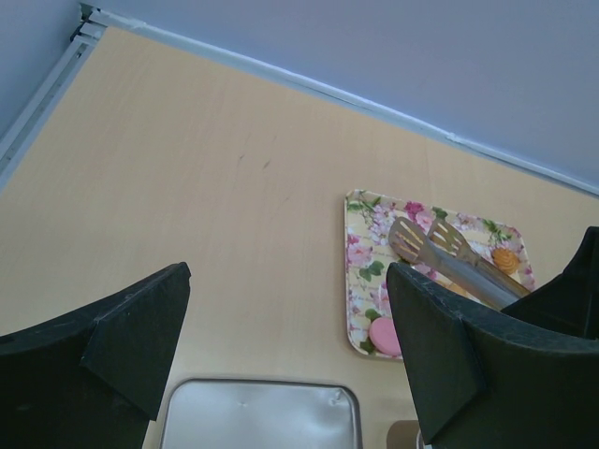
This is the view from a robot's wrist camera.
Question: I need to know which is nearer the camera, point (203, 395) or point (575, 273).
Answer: Point (575, 273)

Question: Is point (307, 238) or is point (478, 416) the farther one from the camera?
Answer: Point (307, 238)

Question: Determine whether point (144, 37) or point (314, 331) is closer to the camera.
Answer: Point (314, 331)

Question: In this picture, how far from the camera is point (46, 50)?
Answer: 46 centimeters

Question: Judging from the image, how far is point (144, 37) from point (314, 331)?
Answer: 46 centimeters

